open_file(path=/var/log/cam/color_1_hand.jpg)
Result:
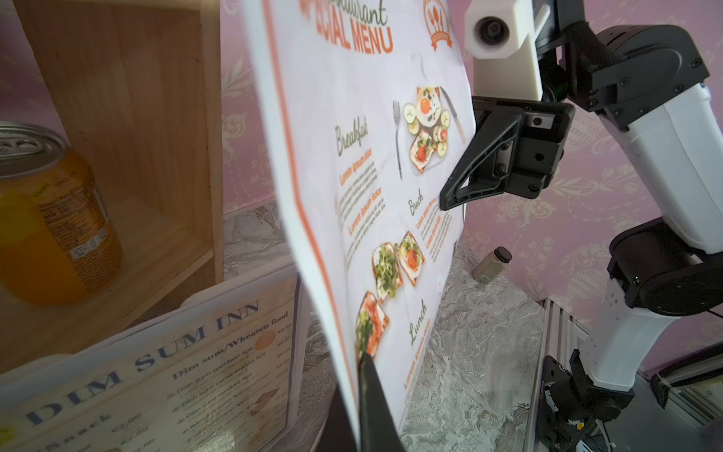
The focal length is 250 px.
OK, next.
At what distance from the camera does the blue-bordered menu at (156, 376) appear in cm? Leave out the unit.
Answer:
15.4
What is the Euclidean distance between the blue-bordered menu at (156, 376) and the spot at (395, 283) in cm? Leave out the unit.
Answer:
15.6
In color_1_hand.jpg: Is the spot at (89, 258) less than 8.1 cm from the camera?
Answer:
No.
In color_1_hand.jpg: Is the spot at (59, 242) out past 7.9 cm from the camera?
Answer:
Yes.
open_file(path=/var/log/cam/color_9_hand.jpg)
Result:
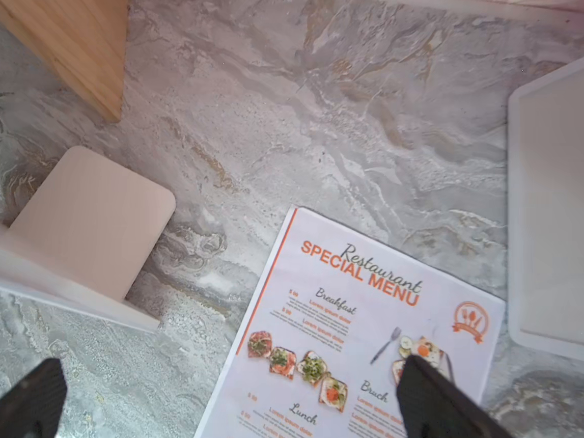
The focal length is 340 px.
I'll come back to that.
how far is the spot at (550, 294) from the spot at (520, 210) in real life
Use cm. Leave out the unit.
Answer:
7.1
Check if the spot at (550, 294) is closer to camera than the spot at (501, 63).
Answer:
Yes.
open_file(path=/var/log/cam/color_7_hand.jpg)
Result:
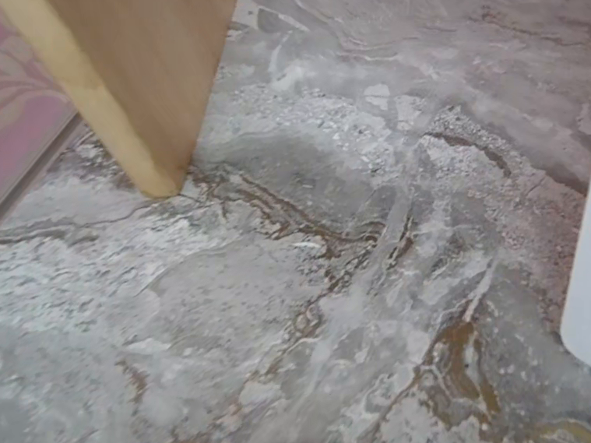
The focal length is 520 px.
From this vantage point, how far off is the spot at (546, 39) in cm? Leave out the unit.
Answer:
21.8
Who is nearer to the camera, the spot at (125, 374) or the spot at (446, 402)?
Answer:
spot at (446, 402)
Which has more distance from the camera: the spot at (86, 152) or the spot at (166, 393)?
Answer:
spot at (86, 152)
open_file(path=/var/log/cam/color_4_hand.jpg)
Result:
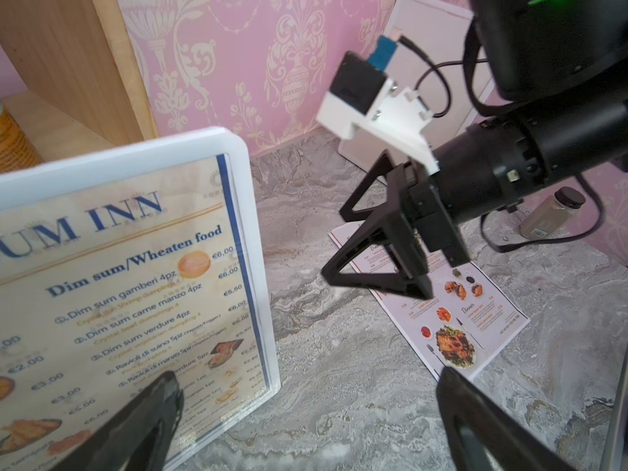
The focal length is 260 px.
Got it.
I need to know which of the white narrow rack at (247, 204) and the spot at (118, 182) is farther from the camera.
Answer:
white narrow rack at (247, 204)
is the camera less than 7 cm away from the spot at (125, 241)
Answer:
No.
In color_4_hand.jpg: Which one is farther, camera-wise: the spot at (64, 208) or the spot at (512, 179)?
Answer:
spot at (512, 179)
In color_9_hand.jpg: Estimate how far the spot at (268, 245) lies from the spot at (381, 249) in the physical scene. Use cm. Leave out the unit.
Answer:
11.1
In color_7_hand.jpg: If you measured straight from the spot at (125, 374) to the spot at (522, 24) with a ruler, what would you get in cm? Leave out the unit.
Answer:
21.1
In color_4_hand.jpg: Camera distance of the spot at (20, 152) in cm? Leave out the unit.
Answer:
17.2
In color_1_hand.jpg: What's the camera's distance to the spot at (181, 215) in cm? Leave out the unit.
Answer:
26.4
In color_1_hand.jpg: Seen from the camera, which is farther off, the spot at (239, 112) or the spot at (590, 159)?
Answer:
spot at (590, 159)
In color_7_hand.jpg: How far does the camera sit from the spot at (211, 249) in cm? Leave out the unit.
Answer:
20.4
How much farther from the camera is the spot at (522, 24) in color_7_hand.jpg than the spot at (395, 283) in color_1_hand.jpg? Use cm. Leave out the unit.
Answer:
10.3
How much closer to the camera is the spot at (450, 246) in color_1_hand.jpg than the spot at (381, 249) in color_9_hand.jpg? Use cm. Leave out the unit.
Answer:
17.5
